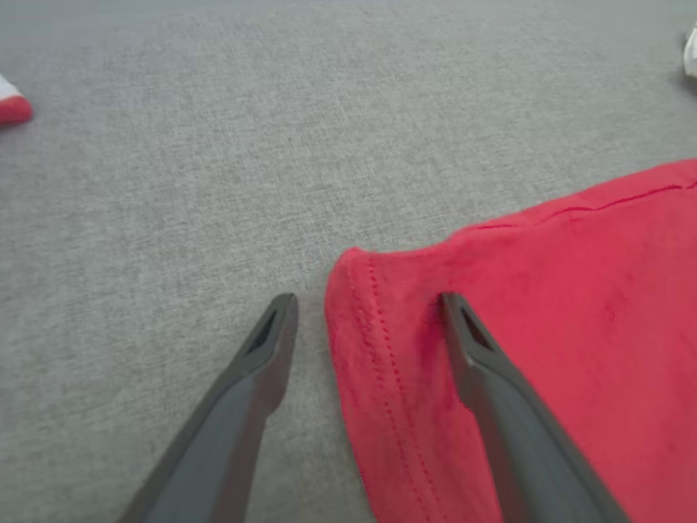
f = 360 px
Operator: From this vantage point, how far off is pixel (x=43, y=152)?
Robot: about 12.9 centimetres
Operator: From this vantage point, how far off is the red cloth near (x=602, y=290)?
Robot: about 12.5 centimetres
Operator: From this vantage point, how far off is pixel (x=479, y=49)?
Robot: about 19.3 centimetres
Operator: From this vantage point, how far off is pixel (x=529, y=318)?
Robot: about 11.8 centimetres
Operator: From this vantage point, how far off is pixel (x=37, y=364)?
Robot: about 9.8 centimetres
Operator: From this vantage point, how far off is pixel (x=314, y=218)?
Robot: about 12.9 centimetres
